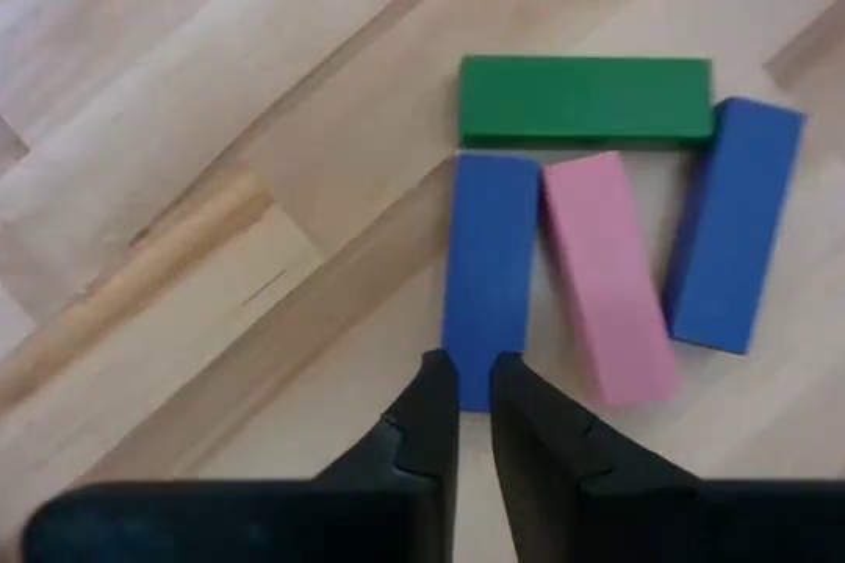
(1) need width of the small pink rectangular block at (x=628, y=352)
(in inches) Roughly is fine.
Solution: About 1 inch
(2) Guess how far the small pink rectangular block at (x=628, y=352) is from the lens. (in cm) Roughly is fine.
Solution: About 15 centimetres
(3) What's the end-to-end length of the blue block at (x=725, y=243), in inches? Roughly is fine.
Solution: About 3 inches
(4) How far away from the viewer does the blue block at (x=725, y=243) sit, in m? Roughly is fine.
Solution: About 0.15 metres
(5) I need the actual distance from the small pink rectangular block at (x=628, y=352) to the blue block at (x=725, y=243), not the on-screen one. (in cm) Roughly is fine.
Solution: About 4 centimetres
